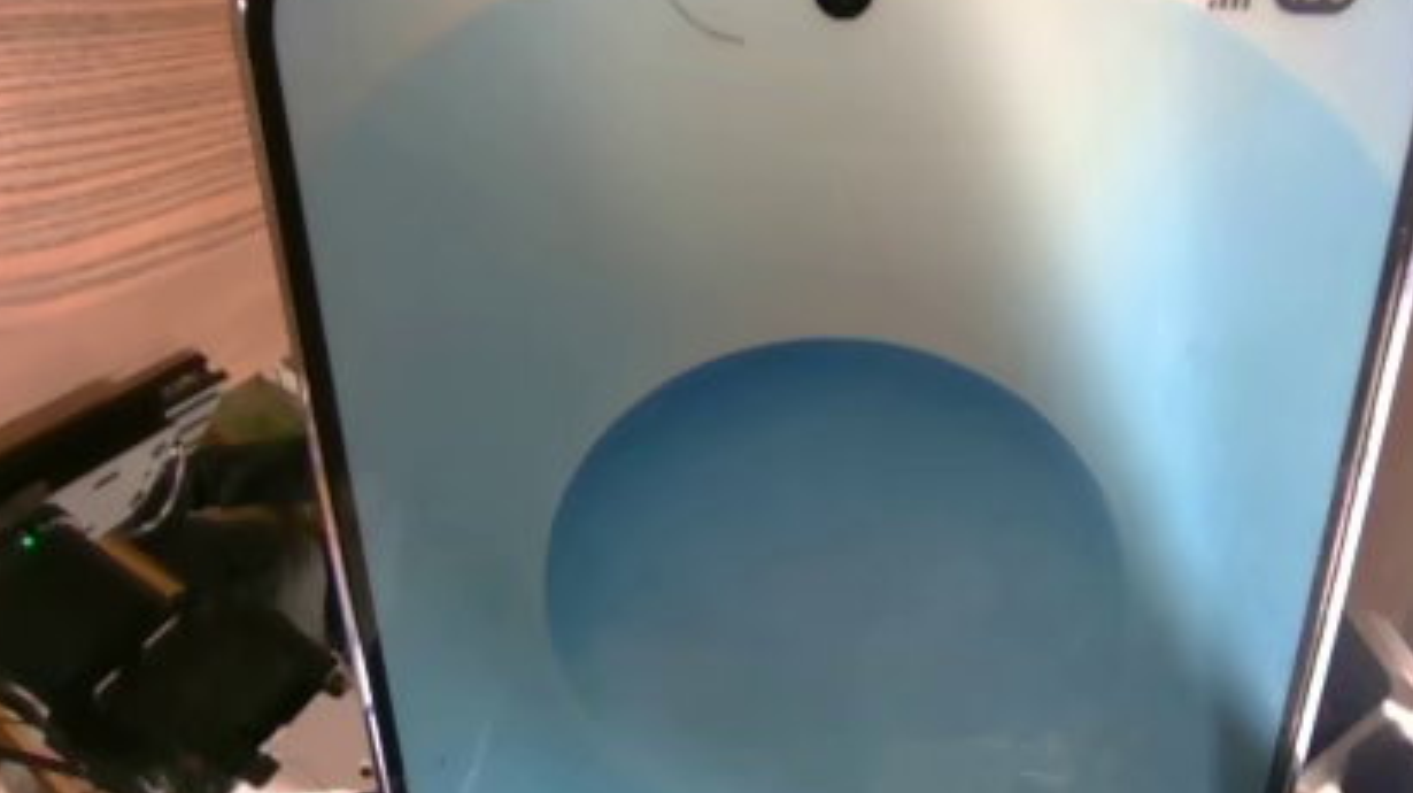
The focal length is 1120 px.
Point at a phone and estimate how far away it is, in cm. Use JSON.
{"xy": [846, 205], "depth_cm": 6.8}
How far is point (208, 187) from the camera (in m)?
0.465
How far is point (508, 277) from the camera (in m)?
0.070
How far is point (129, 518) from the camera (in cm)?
55.7
